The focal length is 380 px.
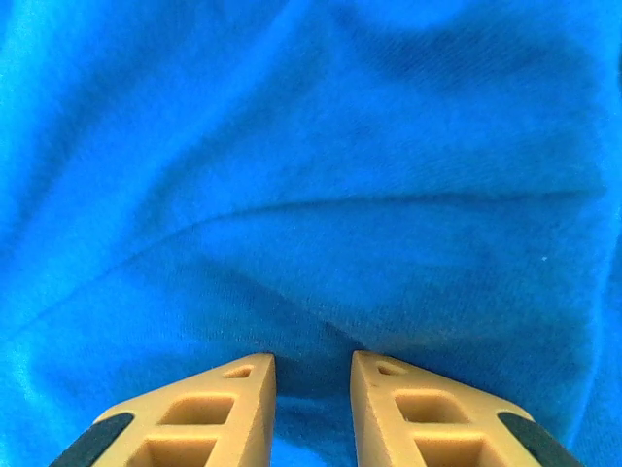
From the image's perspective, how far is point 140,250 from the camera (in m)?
0.09

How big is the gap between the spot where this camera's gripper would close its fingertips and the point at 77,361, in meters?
0.07

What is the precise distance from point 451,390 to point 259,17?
8.2cm

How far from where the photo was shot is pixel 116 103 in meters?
0.09

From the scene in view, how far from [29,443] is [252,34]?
0.13 meters

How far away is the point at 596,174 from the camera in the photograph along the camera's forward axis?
2.75 inches

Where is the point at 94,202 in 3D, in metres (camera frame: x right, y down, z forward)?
(-0.053, -0.007, 0.093)

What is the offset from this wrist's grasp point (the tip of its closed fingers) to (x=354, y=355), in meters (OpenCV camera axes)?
(0.009, -0.005, -0.004)

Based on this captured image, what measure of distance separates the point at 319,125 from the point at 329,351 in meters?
0.05

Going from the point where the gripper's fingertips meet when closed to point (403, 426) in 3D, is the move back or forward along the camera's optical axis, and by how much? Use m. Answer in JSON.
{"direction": "back", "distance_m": 0.033}

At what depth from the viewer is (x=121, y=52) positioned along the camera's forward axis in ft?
0.27

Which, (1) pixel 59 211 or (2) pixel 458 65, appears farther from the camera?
(1) pixel 59 211

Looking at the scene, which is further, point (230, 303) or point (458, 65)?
point (230, 303)

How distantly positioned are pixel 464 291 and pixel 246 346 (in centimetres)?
5.2

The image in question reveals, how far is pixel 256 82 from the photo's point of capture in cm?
7.8

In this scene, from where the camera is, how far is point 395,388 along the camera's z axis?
2.84 inches

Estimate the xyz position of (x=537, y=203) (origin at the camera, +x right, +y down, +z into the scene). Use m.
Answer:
(0.044, -0.006, 0.074)

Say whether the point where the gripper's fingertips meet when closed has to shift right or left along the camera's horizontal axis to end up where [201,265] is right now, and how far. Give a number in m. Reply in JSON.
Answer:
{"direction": "left", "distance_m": 0.026}

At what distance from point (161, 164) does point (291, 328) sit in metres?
0.05

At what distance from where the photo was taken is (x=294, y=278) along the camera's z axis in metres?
0.08

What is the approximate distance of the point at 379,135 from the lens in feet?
0.25

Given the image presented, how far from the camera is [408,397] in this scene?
72 mm

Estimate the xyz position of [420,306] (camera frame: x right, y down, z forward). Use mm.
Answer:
(23, 16, 80)

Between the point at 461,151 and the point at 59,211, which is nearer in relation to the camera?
the point at 461,151
